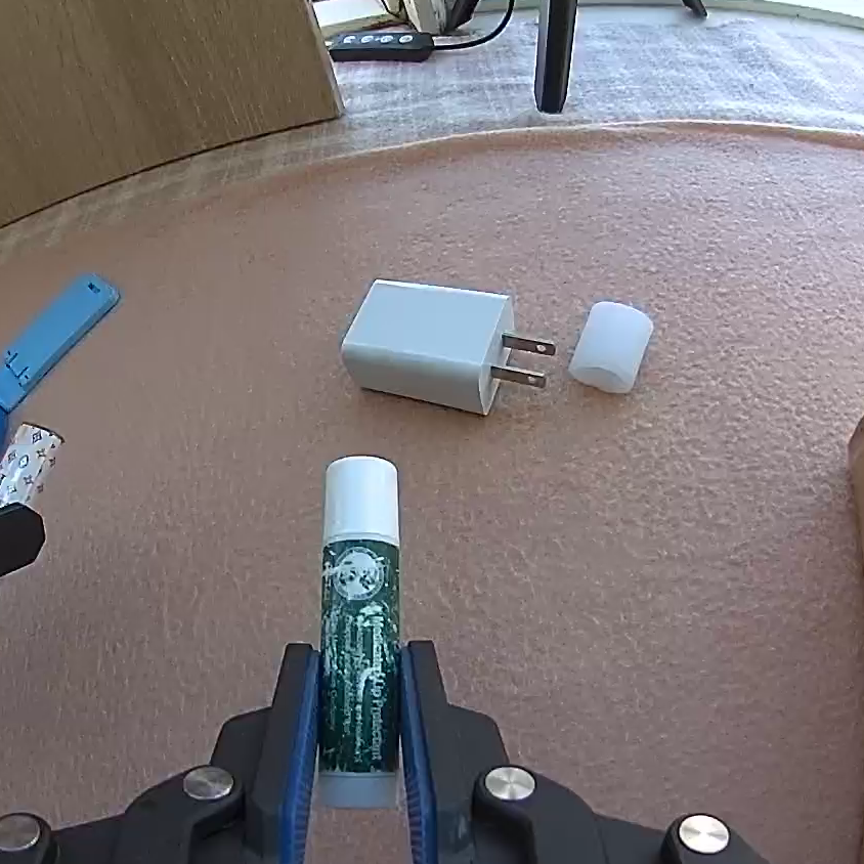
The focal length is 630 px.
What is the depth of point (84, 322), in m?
0.271
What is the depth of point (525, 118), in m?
0.265
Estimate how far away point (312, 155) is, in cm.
29.4
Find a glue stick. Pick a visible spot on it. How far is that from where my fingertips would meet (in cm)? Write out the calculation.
Where the fingertips would meet: at (363, 671), depth ≈ 12.9 cm
Glue stick: at (362, 488), depth ≈ 12.8 cm
Forward = object depth − fingertip depth = 12.8 − 12.9 = -0.1 cm
Right of the fingertips ≈ 0.0 cm
Down from the fingertips ≈ -3.8 cm
Total distance = √(forward² + right² + down²) = √((-0.1)² + 0.0² + (-3.8)²) = 3.8 cm
